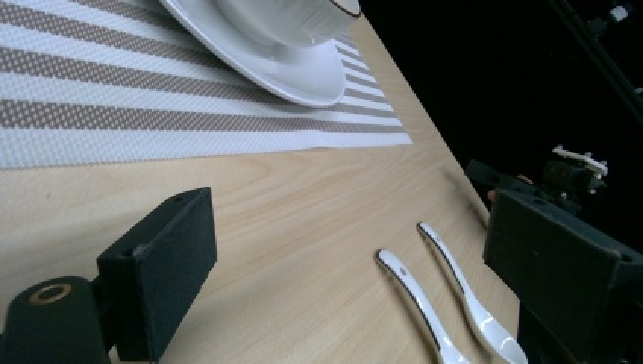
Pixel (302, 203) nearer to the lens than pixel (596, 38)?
yes
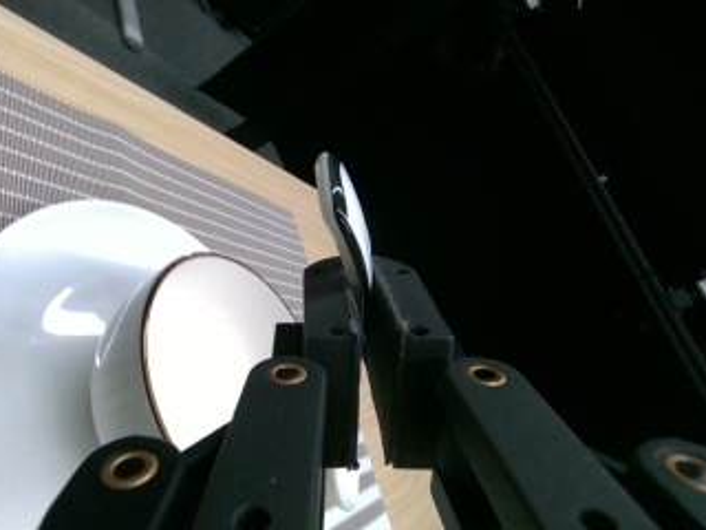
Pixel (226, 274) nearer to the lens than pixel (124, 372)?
no
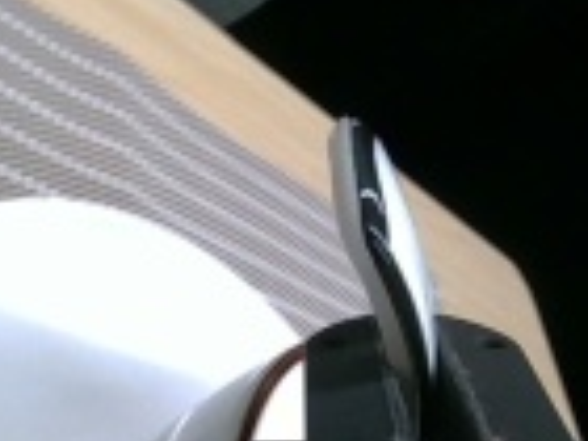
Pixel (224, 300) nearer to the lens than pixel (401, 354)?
no
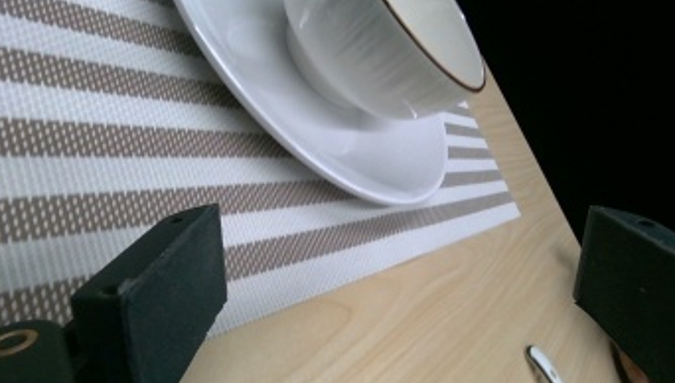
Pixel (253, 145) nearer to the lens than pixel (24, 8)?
no
